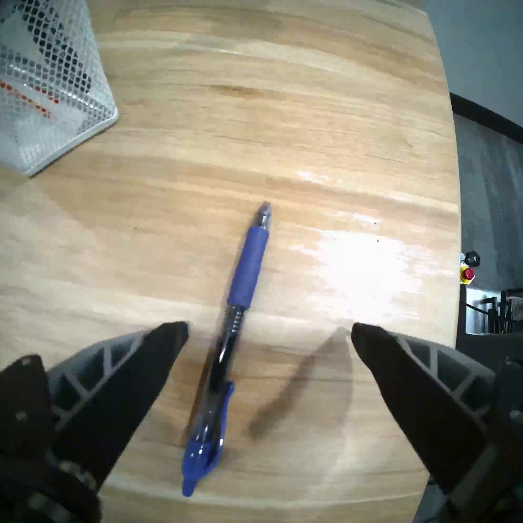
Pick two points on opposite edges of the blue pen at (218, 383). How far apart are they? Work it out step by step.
Real size ≈ 13.6 cm
Opposite edges: (195, 486), (257, 213)
Size in the image = sqrt((257 - 195)^2 + (486 - 213)^2) = 280 px
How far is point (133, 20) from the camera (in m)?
0.167
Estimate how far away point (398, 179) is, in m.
0.152
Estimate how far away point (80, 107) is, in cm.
11.4
